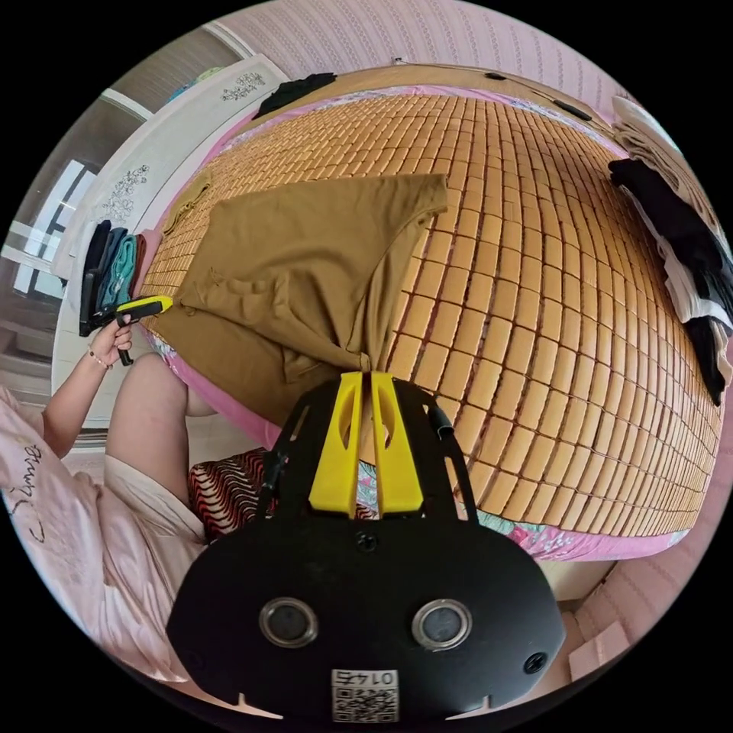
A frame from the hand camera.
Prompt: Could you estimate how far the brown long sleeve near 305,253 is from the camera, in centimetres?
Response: 20.5 centimeters.

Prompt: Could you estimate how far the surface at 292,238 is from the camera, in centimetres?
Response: 21.5 centimeters.

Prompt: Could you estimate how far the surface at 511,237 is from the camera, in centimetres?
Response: 14.8 centimeters.

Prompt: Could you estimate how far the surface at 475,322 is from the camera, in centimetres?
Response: 15.2 centimeters.

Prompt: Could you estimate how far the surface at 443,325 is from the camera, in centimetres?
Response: 16.0 centimeters.

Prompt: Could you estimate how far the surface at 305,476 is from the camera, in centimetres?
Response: 6.4 centimeters.

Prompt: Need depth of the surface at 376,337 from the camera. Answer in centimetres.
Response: 17.0 centimeters.

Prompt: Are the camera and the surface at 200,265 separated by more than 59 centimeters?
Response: No.

